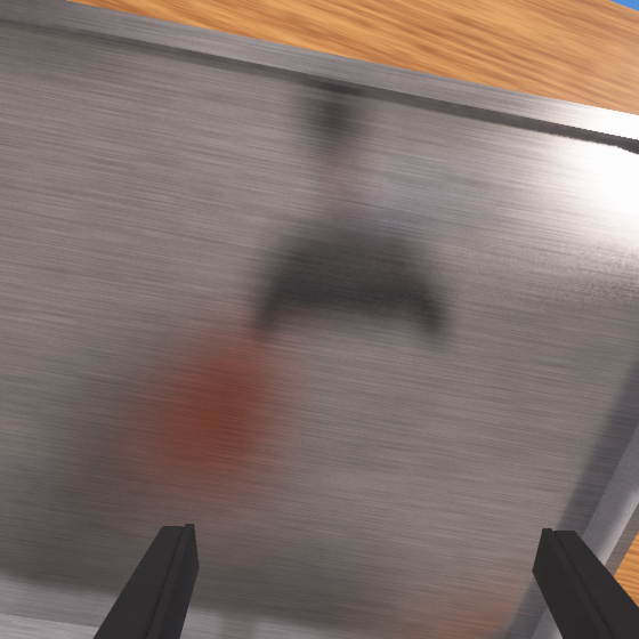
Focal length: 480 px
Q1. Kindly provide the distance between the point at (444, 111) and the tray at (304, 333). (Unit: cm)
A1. 7.2 centimetres

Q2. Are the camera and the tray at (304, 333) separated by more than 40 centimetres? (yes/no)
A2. No

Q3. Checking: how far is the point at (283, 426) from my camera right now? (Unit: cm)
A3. 16.0 centimetres

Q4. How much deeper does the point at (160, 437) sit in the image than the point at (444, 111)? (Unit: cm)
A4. 3.9 centimetres

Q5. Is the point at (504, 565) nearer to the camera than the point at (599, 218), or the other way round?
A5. The point at (599, 218)

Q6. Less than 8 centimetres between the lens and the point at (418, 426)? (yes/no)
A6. No

